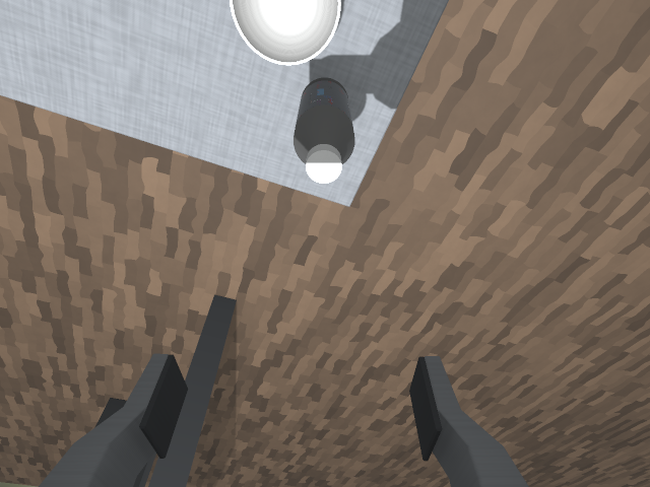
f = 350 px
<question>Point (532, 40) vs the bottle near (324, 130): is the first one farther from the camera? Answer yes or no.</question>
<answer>Yes</answer>
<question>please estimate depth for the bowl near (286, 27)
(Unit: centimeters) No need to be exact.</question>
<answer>38 cm</answer>
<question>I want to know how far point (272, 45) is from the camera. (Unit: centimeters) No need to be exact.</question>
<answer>38 cm</answer>
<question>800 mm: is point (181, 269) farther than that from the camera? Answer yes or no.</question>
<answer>Yes</answer>
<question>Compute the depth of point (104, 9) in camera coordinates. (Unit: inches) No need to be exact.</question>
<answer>15 in</answer>
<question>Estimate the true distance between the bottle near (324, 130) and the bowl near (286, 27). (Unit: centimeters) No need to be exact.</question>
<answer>16 cm</answer>
